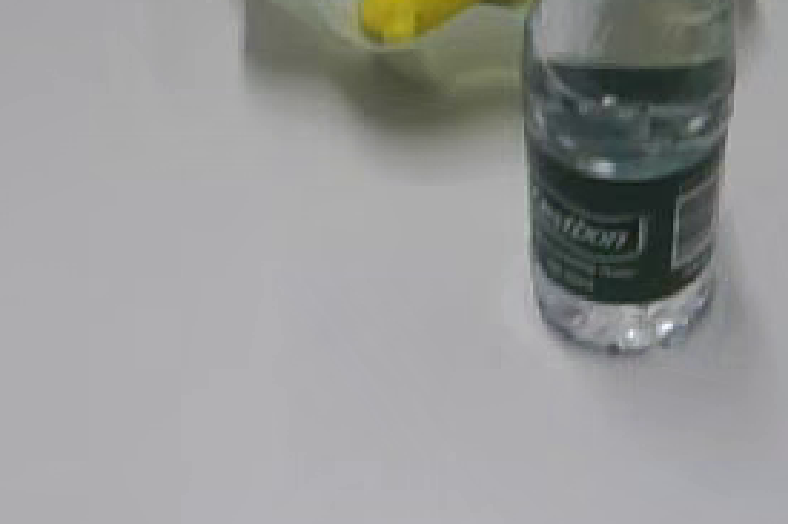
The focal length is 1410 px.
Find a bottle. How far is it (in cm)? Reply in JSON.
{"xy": [631, 44], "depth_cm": 35.2}
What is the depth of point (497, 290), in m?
0.468
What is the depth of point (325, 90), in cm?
53.9
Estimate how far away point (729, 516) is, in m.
0.406
